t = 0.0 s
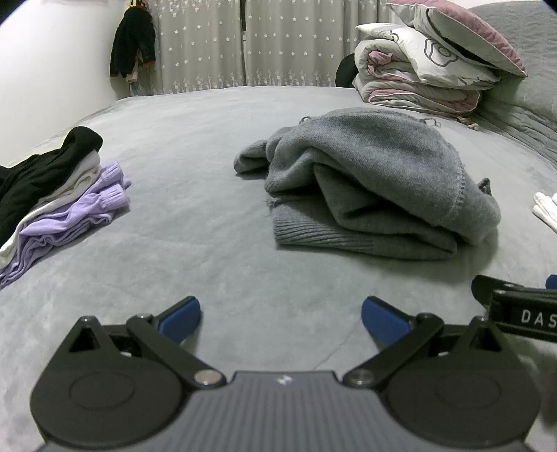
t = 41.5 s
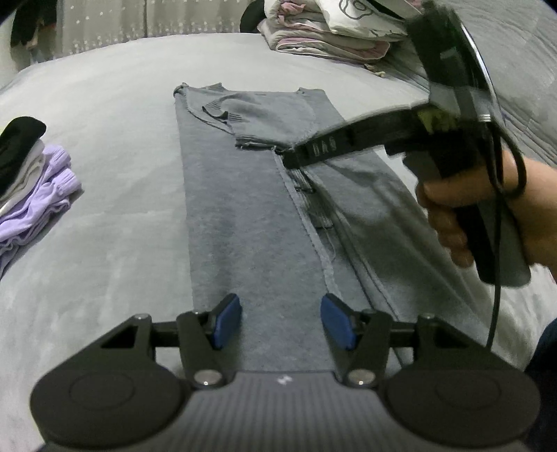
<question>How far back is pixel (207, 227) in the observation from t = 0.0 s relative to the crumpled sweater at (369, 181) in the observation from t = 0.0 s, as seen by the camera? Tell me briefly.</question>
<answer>Pixel (207, 227) in the observation from t = 0.0 s sits 5.5 cm further back.</answer>
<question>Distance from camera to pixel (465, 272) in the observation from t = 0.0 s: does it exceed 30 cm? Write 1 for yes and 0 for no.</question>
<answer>0</answer>
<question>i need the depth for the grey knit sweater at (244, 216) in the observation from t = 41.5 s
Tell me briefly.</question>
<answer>Approximately 20.5 cm.</answer>
